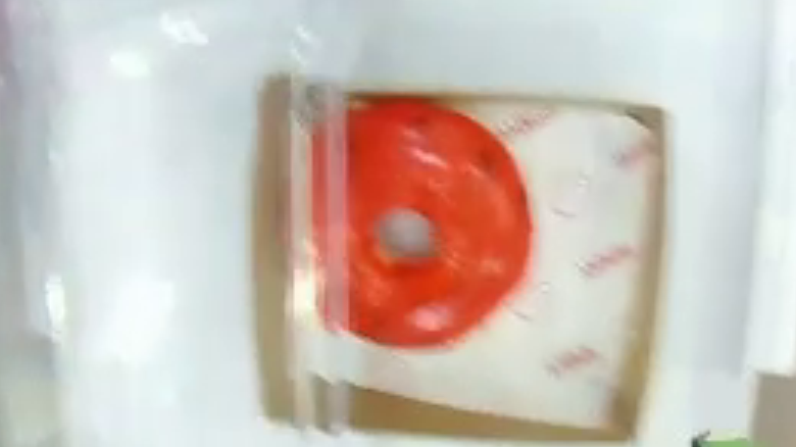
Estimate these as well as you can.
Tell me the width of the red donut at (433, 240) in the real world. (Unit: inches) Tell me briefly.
3.0 in, roughly.
